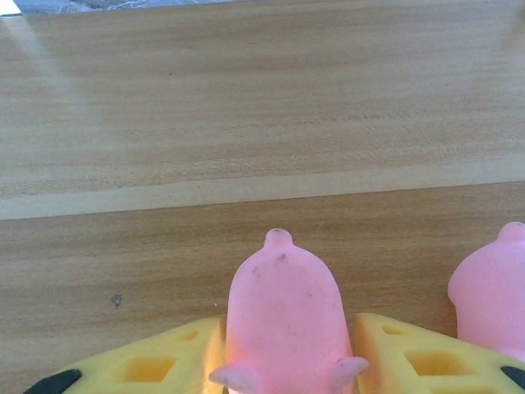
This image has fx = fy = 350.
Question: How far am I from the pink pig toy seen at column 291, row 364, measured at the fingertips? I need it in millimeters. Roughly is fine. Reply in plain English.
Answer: Distance is 22 mm.

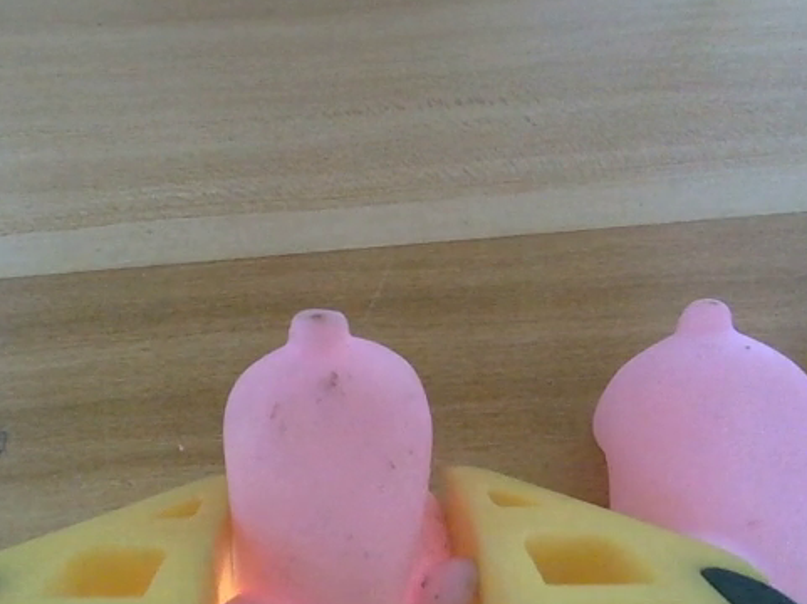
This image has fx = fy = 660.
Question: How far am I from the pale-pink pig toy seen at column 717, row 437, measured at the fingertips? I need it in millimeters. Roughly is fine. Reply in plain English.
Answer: Distance is 50 mm.

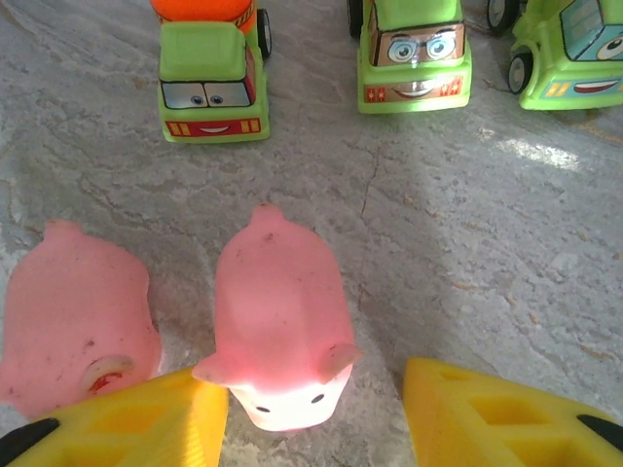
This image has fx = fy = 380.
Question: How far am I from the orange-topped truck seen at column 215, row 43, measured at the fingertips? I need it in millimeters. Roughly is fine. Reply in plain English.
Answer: Distance is 83 mm.

